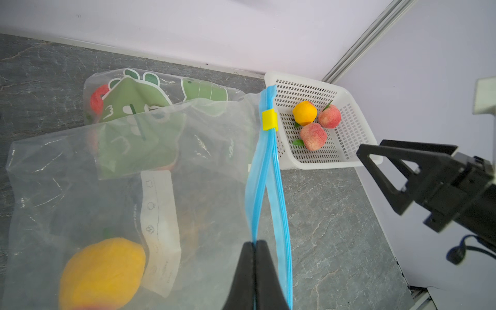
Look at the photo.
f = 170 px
Operator: The peach located at (312, 133) narrower than 3 cm? Answer in JSON.
Robot: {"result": false}
Operator: Hey, the place where the peach located at (312, 133) is: how would the fruit located at (303, 111) have to move to get there, in the camera's left/right, up/down and forward/back? (Unit: cm) A rough figure will do. Count right and down and forward as positive. Answer in JSON.
Robot: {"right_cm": 1, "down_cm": 7, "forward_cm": -4}
